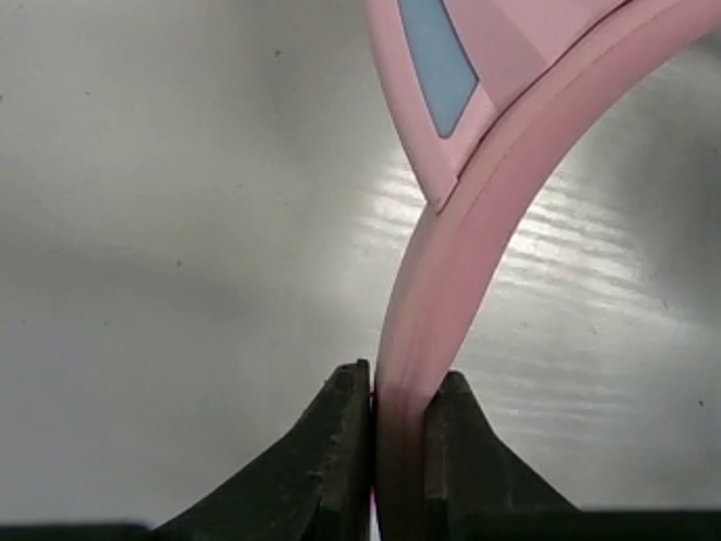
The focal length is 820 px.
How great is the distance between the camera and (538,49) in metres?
0.116

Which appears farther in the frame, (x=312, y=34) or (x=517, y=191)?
(x=312, y=34)

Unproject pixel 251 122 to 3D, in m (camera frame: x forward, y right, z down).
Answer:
(0.196, -0.025, -0.035)

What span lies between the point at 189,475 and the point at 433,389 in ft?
0.330

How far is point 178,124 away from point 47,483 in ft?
0.297

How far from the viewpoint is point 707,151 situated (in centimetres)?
21.1

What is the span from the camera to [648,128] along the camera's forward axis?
0.684 ft

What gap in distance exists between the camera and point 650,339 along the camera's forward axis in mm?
216

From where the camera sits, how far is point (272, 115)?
19.7cm

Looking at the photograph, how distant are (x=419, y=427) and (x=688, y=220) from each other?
125 millimetres

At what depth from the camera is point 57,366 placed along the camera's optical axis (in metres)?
0.198

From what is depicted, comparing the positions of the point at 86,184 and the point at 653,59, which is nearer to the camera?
the point at 653,59

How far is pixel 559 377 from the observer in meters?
0.214

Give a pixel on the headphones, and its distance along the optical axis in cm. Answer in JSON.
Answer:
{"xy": [546, 134], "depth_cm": 11.7}

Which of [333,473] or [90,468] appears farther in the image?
[90,468]

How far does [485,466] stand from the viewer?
9.4cm

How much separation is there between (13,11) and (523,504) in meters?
0.161

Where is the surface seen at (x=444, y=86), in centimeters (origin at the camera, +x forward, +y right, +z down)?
(11.7, 1.2, -2.6)
